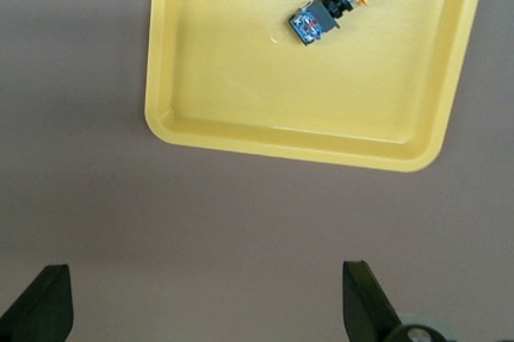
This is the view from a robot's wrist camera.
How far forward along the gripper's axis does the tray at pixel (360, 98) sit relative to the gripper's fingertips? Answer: approximately 14in
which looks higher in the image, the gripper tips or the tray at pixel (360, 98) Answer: the tray at pixel (360, 98)
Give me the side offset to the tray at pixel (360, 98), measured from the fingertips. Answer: right 6in
